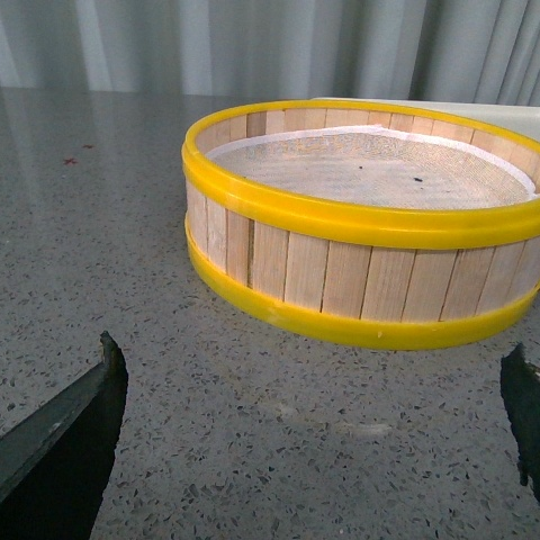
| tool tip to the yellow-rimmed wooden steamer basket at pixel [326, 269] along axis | 3 in |
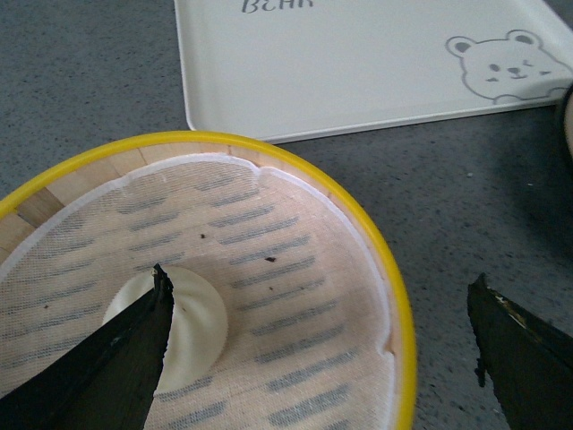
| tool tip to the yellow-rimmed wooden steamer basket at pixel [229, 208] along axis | 5 in |
